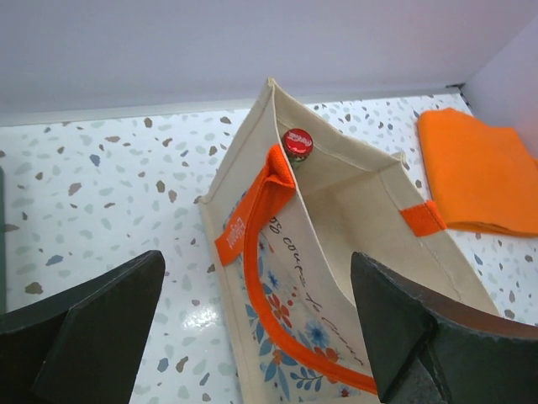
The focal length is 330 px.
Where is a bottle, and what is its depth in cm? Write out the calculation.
Location: (298, 143)
Endpoints: (291, 129), (304, 159)
Size in pixels = √((304 − 291)² + (159 − 129)²) = 33 px
Actual size ≈ 2.8 cm
Depth = focal length × actual size ÷ size in pixels = 330 × 2.8 ÷ 33 = 28.0 cm
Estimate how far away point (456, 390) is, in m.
0.066
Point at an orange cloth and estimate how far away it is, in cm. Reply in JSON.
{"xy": [481, 168], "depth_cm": 65.3}
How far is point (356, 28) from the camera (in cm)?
56.2
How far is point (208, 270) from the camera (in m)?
0.460
